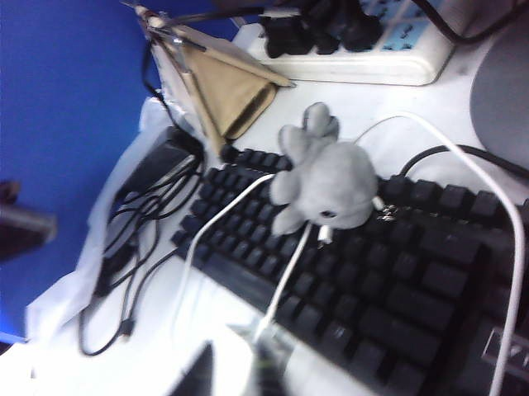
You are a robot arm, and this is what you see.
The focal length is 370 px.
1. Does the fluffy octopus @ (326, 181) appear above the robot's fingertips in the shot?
yes
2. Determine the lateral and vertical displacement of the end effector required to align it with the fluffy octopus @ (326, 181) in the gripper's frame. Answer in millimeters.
right 40 mm, down 27 mm
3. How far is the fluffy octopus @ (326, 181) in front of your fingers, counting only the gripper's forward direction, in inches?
about 5.2 in
